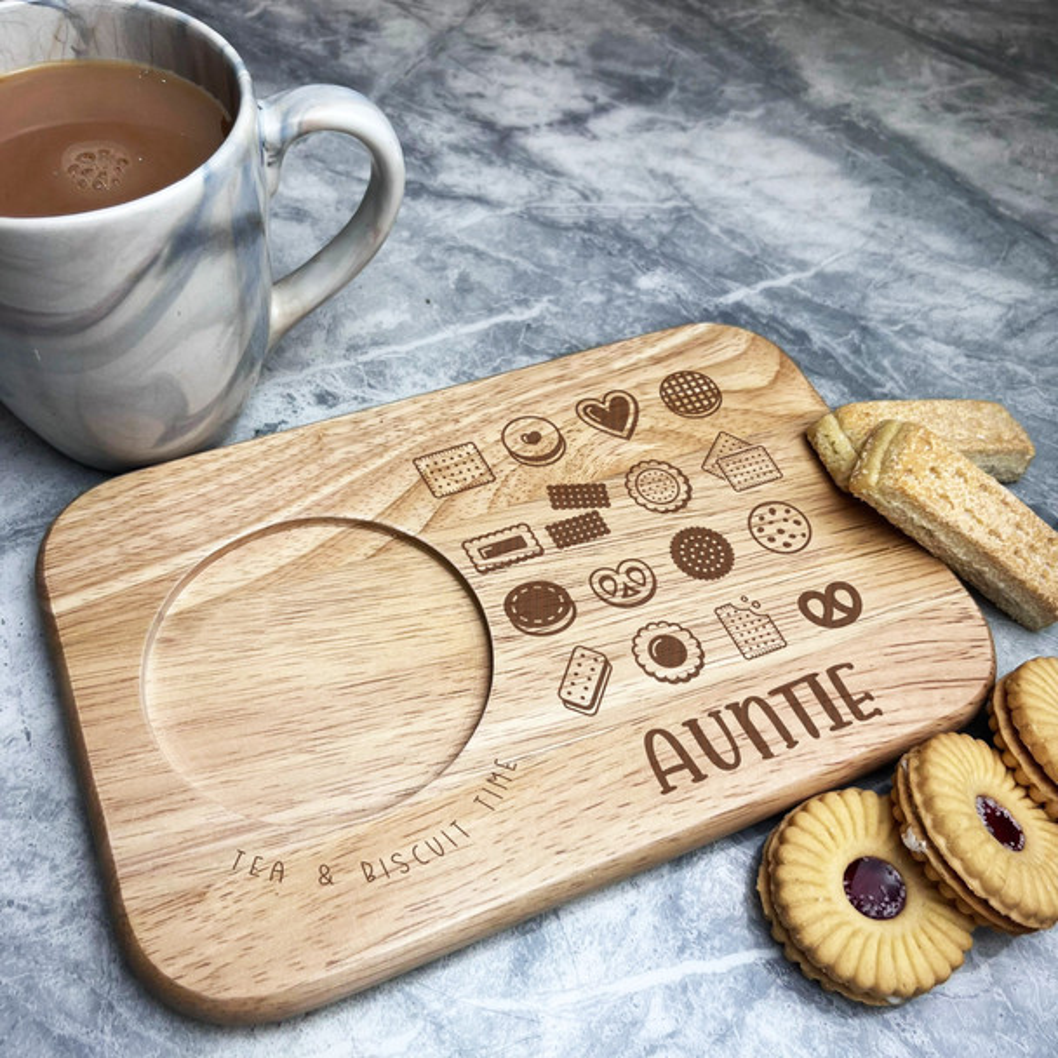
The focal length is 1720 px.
How long is the jam filled sandwich biscuit at pixel x=857, y=902 from one end to the other in centimetres? Number only.
Answer: 5.9
Is the jam filled sandwich biscuit at pixel x=857, y=902 farther from the camera than the shortbread finger biscuit at pixel x=938, y=416, or is it the other way around?
Answer: shortbread finger biscuit
how far between the jam filled sandwich biscuit at pixel x=857, y=902 and the mug handle at pixel x=369, y=211
Give it in centimetres. Number only.
Answer: 24.8
Would a ruler show the mug handle as wider than 2 cm? Reply YES or NO.
Answer: YES.
